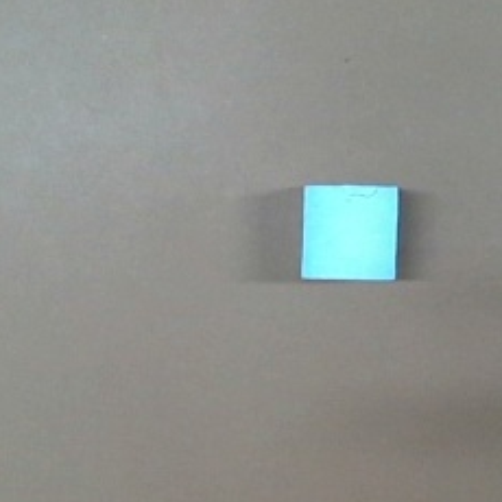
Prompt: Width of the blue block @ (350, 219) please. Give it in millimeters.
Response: 60 mm

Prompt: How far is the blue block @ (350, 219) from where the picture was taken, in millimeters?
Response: 536 mm

